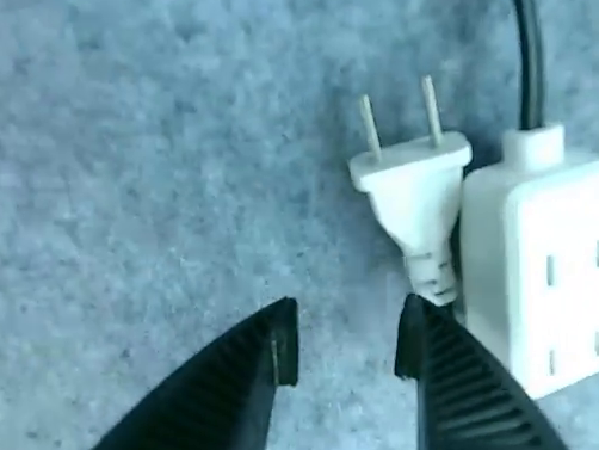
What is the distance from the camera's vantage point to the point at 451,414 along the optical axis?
0.292 ft

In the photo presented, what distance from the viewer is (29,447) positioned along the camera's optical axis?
15.1 cm

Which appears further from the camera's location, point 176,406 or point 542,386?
point 542,386

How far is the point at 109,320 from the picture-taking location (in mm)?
136

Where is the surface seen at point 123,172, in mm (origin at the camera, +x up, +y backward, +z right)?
(12, -122, -38)

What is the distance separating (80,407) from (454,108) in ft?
0.393

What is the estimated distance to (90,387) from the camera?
14.3cm

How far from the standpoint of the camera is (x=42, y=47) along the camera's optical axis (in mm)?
113

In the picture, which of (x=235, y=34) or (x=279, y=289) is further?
(x=279, y=289)

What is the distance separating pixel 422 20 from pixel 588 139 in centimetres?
4.5

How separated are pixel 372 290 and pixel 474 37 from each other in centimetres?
6.2

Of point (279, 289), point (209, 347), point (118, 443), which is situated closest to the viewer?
point (118, 443)

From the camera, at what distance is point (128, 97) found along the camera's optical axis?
116 mm

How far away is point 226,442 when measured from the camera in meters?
0.088

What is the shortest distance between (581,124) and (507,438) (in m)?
0.068

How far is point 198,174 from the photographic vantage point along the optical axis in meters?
0.121

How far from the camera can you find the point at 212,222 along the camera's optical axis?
0.125 metres

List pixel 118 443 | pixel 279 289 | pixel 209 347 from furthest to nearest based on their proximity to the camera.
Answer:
pixel 279 289 > pixel 209 347 > pixel 118 443

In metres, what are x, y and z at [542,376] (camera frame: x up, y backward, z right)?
(-0.035, -0.120, 0.056)

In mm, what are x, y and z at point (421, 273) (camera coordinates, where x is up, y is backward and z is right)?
(-12, -128, 29)

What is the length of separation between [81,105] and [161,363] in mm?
65

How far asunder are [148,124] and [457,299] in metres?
0.084

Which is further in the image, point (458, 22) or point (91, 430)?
point (91, 430)
